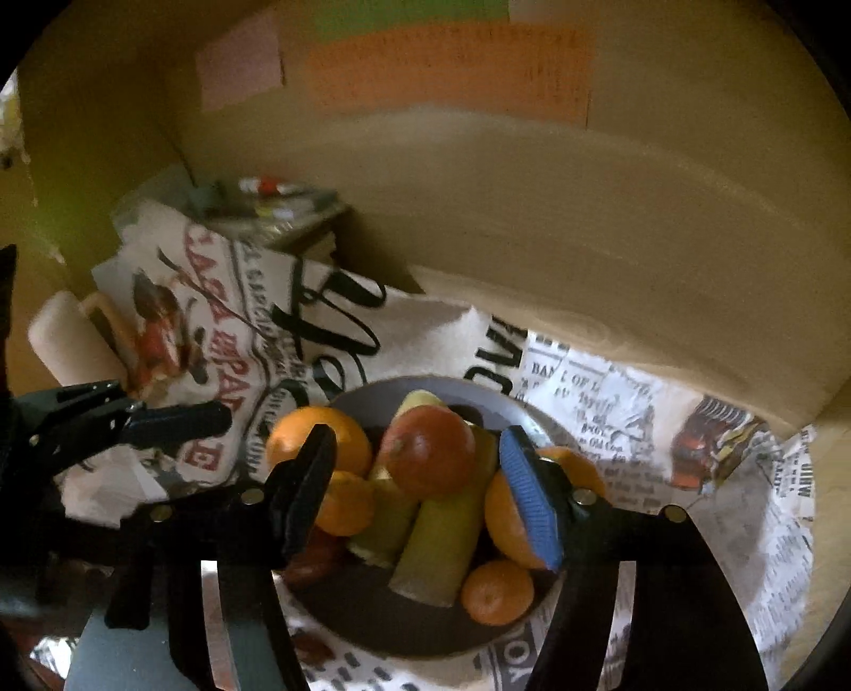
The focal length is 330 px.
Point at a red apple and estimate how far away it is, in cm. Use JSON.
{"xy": [428, 449], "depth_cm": 15.0}
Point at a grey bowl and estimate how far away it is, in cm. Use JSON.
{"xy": [478, 396], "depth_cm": 23.5}
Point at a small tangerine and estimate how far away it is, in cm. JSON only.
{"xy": [497, 592], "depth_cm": 12.5}
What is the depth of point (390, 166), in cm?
22.0
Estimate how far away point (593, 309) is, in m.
0.219
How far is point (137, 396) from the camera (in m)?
0.274
